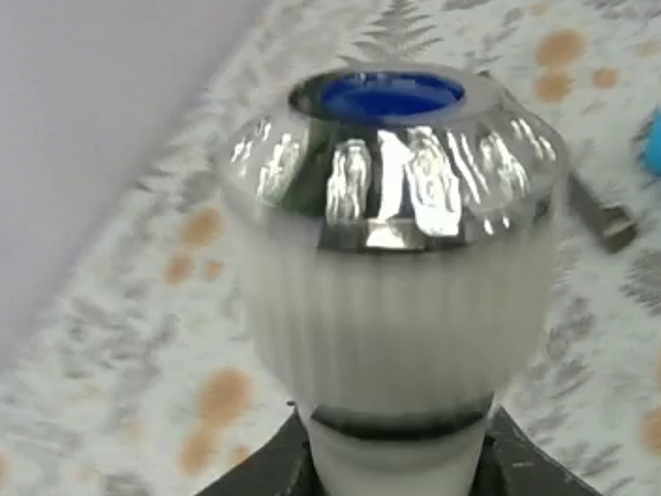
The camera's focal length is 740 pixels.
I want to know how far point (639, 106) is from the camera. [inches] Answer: approx. 19.7 in
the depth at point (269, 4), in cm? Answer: approx. 79.4 cm
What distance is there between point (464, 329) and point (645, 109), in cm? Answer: approx. 47.2 cm
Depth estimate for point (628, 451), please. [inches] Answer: approx. 14.7 in
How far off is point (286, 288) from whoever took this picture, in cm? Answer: approx. 8.2 cm
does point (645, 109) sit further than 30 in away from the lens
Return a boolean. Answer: false
